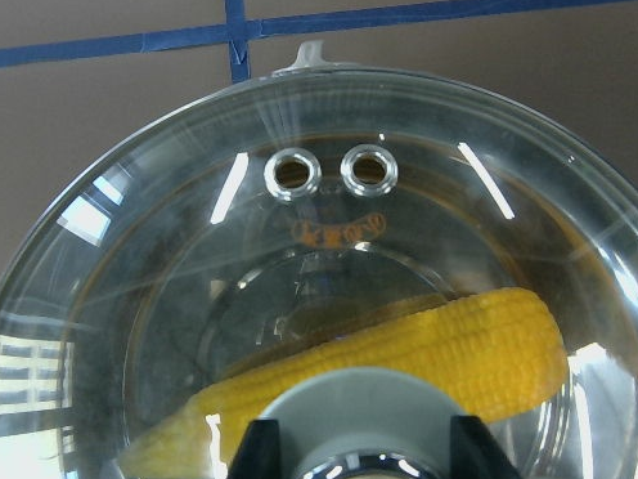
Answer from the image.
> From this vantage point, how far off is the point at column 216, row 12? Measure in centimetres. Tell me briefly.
Approximately 31.3 centimetres.
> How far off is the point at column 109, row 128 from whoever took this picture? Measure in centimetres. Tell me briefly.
Roughly 31.4 centimetres.
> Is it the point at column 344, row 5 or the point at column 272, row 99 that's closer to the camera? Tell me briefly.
The point at column 272, row 99, I think.
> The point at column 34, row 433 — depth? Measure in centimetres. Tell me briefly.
Maybe 19.5 centimetres.
